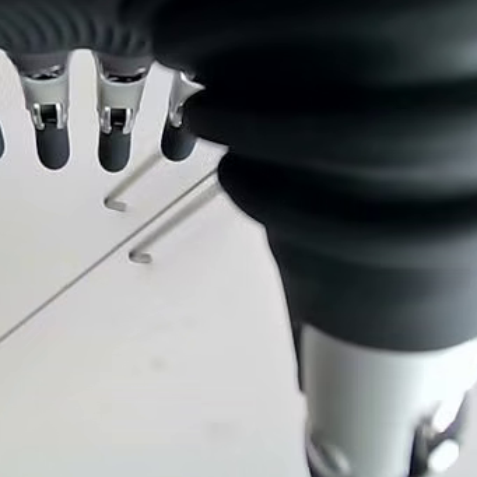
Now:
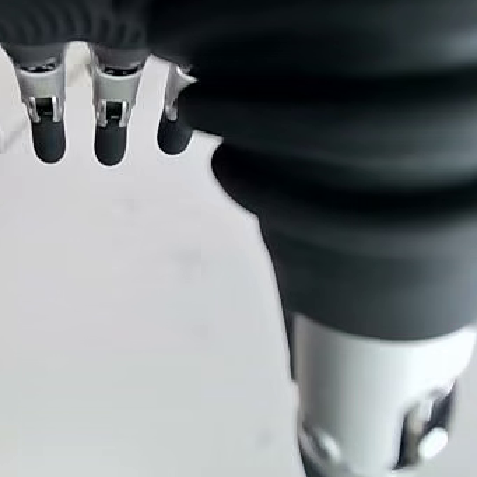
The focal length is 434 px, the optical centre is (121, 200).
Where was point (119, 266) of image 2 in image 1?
[148, 427]
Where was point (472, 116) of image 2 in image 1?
on the gripper
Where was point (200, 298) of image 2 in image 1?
[228, 466]
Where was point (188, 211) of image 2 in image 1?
[214, 378]
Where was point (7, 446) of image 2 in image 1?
out of view
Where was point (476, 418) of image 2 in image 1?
out of view
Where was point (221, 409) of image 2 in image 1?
out of view
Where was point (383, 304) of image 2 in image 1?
on the gripper
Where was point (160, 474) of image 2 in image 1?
out of view
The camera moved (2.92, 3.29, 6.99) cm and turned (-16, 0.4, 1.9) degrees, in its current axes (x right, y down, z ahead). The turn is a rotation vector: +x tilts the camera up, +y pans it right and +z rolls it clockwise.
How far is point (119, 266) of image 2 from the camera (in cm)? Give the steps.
Same point in image 1: (148, 427)
Lens distortion: small
With the camera's turn undone = (148, 427) rotated by (16, -0.4, -1.9) degrees = (147, 288)
Shift in x = 147 - 119 = 28 px
Pixels from centre = 147 - 121 = 26 px
Depth = (focal length · move right - pixels from centre · move ahead) / shift = (434 · 2.92 - 26 · 6.99) / 28 = (1267.28 - 181.74) / 28 = 1085.54 / 28 = 38.8 cm
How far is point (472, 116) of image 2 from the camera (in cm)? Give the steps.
Same point in image 1: it moves with the camera, so can't triangulate
Depth ≈ 4.5 cm
